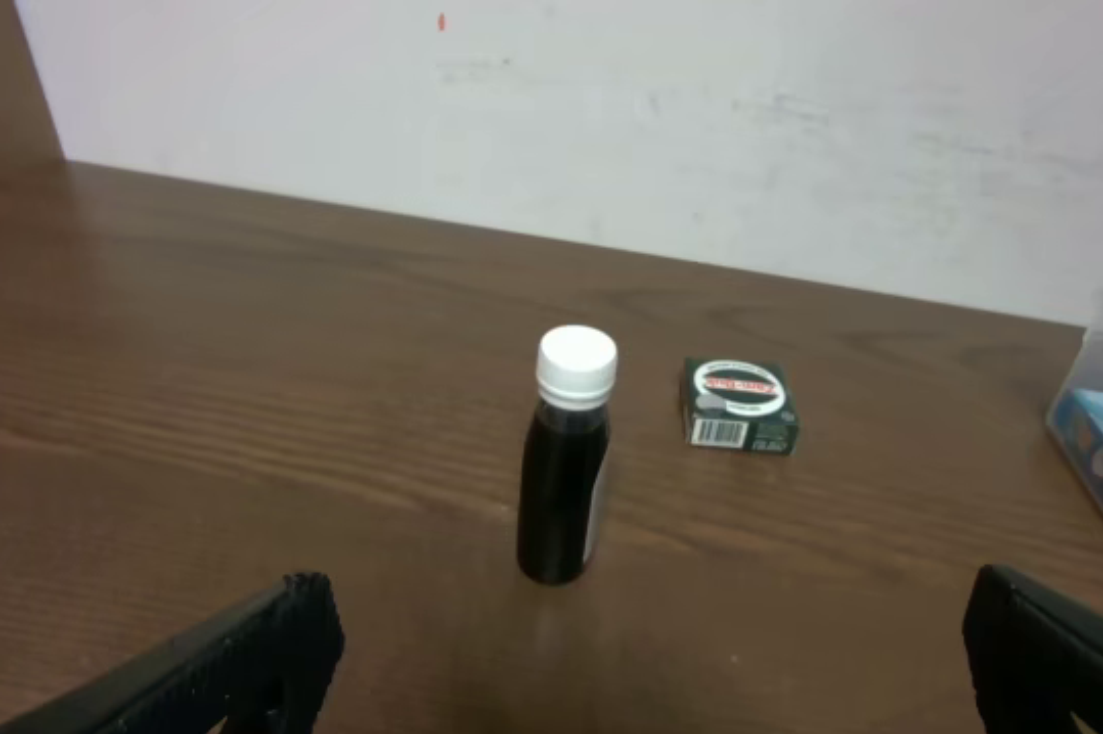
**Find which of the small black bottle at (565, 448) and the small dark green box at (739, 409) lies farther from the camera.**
the small dark green box

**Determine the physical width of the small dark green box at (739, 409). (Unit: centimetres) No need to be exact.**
7 cm

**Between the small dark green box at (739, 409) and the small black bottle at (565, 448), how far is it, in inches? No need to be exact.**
6 in

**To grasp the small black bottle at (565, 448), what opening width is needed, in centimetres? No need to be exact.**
3 cm

